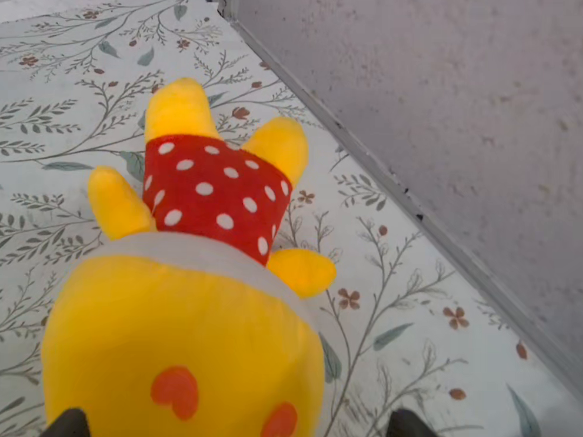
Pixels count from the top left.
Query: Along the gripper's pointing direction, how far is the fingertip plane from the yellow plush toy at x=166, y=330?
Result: Estimated 0.040 meters.
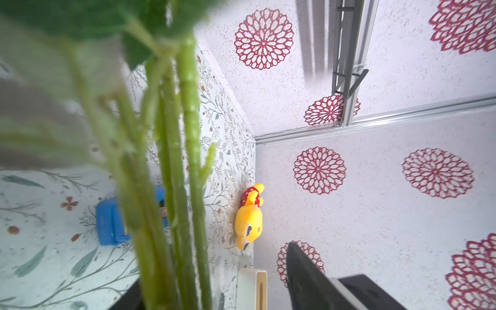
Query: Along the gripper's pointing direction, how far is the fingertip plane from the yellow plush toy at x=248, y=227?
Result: Estimated 0.287 meters.
